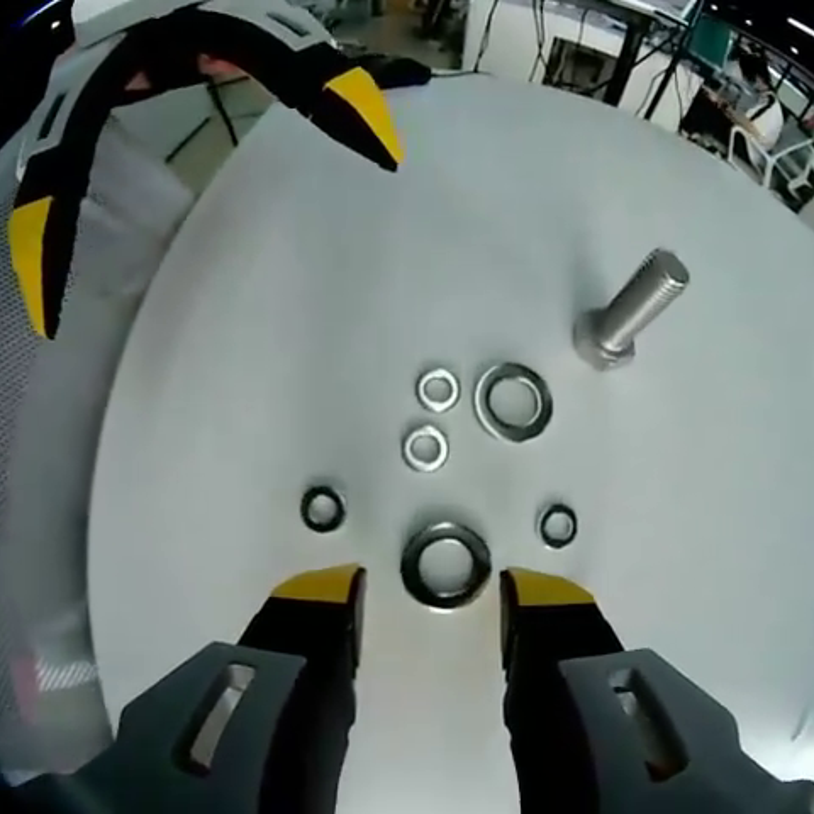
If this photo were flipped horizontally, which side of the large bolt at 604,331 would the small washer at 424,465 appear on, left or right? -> right
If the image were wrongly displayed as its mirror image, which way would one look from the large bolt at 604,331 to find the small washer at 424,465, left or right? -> right
